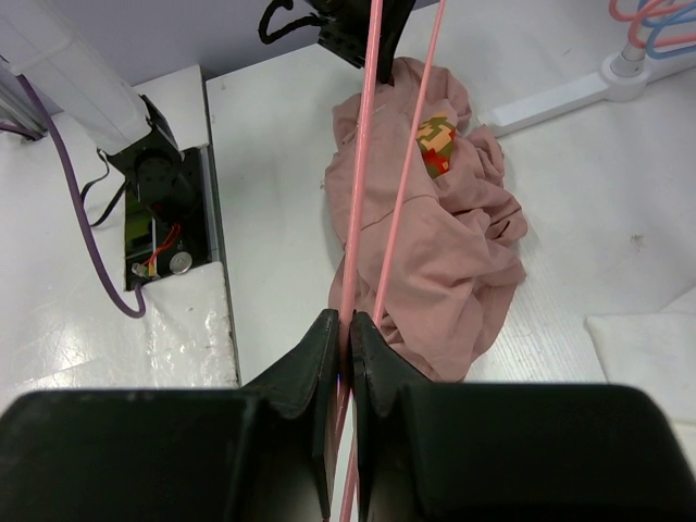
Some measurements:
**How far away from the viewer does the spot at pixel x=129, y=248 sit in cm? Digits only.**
56.2

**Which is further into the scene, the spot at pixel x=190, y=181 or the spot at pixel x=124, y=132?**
spot at pixel x=190, y=181

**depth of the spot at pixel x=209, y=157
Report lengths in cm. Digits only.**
61.1

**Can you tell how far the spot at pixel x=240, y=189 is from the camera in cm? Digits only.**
57.5

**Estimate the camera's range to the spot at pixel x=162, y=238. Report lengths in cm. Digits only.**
55.3

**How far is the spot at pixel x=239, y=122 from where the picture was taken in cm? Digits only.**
63.7

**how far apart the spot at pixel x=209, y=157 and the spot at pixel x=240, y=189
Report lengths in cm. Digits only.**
8.4

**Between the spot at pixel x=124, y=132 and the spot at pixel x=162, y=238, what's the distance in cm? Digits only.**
16.6

